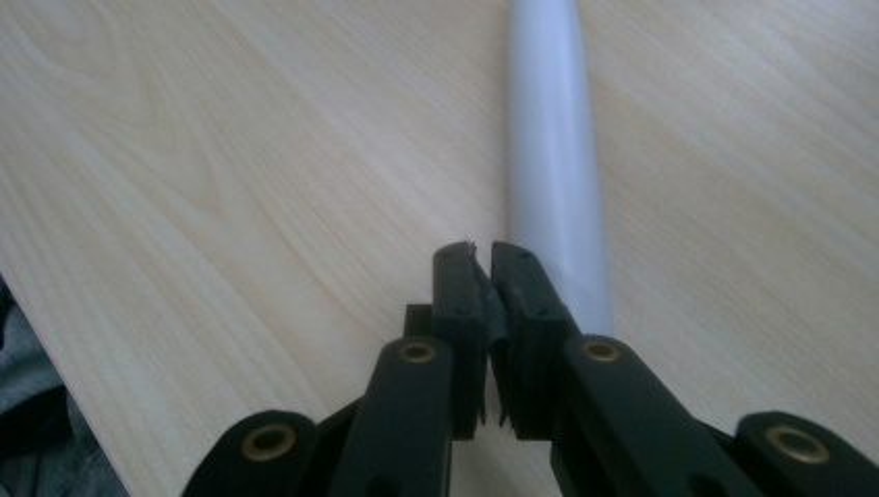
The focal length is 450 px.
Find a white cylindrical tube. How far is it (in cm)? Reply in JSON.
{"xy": [556, 226], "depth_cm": 12.2}
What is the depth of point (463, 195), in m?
0.144
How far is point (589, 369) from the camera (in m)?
0.064
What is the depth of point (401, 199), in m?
0.145
